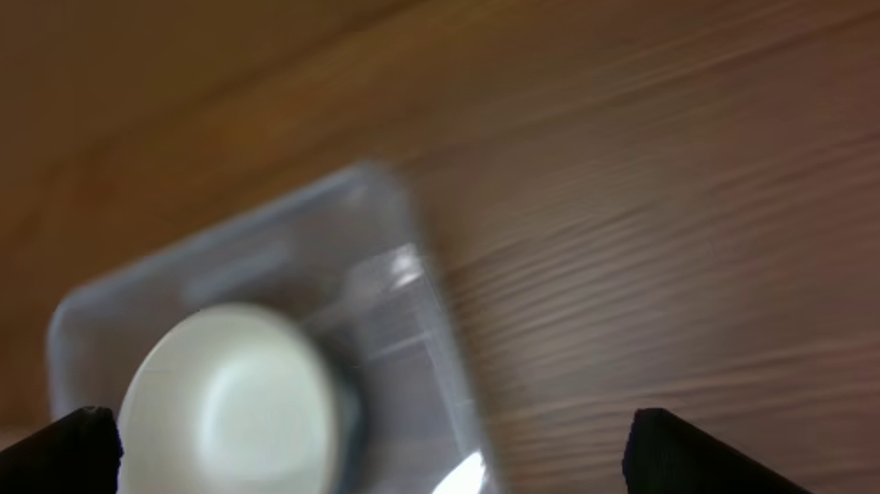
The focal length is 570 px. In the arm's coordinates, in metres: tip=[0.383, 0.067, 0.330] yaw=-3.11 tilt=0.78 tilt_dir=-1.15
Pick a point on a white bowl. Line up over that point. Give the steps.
White bowl: pixel (230, 416)
Spot straight below the gripper: (533, 406)
Gap right in the picture ≈ -0.229 m
Gap up in the picture ≈ -0.011 m
Picture right, in the arm's axes = (cos(yaw), sin(yaw)) = (cos(-3.11), sin(-3.11)) = (-1.000, -0.032)
Picture up, in the arm's axes = (-sin(yaw), cos(yaw)) = (0.032, -1.000)
Move = gap right × picture right + gap up × picture up = -0.229 × (-1.000, -0.032) + (-0.011) × (0.032, -1.000) = (0.229, 0.018) m
New position = tip + move = (0.383, 0.067) + (0.229, 0.018) = (0.612, 0.085) m
Length of the move = √(0.229² + 0.018²) = 0.230 m
Lined up before moving (within 0.02 m)? 0.230 ≥ 0.02, so no
